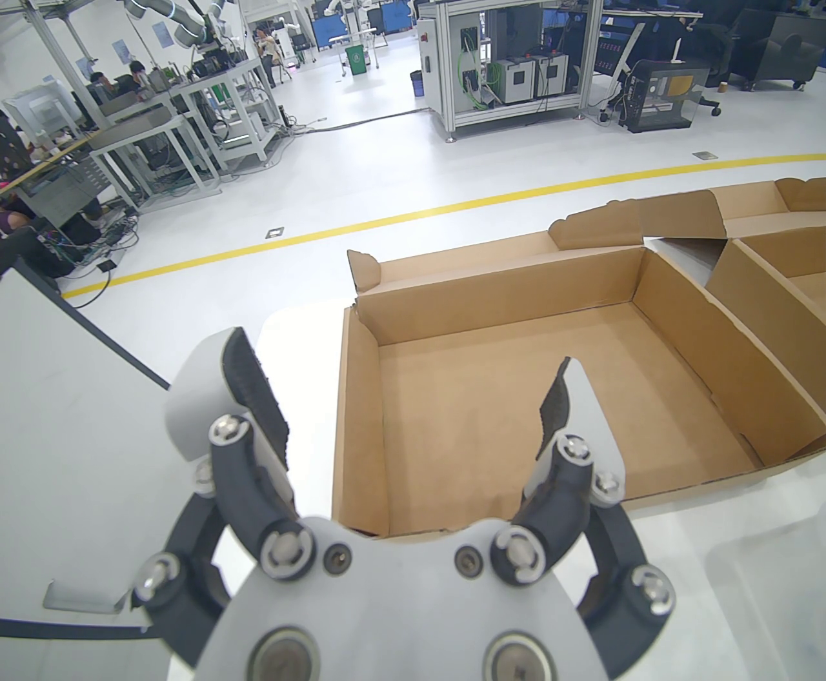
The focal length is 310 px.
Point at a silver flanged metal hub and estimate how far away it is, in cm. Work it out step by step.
Location: (162, 568)
Edges: (135, 592), (175, 556)
Size in pixels = √((175 - 135)² + (592 - 556)²) = 54 px
True size ≈ 1.1 cm
Distance = focal length · true size / size in pixels = 310 · 1.1 / 54 = 6.3 cm
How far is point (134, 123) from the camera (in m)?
2.608
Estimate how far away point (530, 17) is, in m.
2.538
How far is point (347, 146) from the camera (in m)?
3.078
